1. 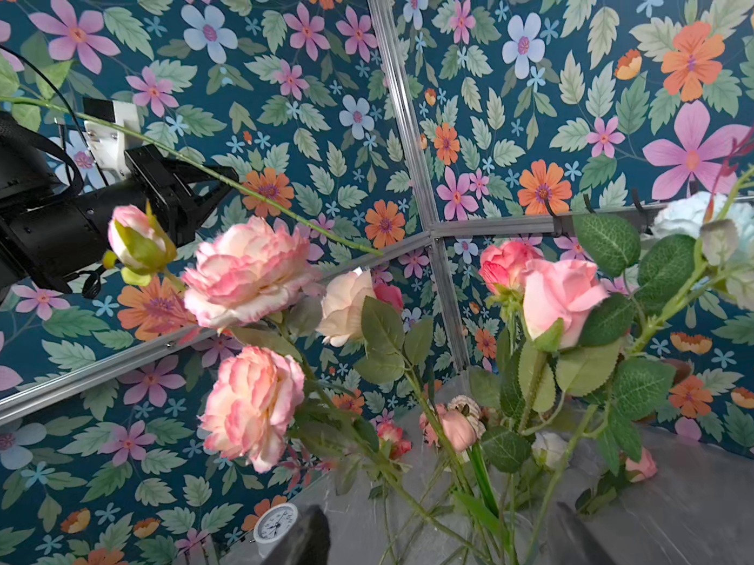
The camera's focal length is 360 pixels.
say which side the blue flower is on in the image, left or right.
left

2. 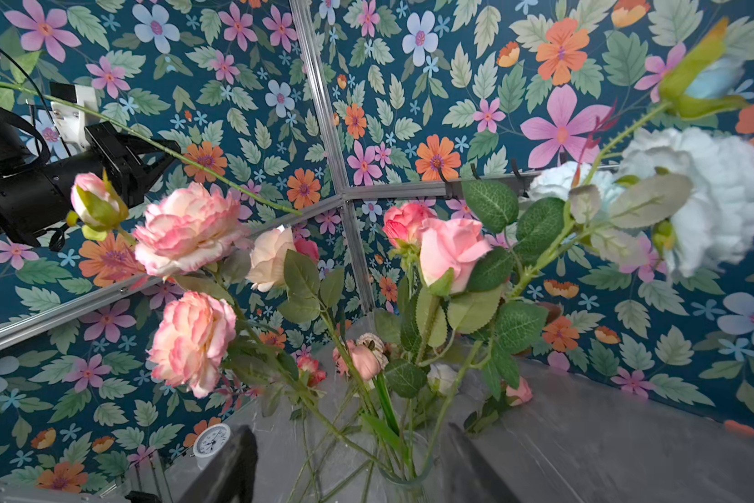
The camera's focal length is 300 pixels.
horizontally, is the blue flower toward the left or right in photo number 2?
left

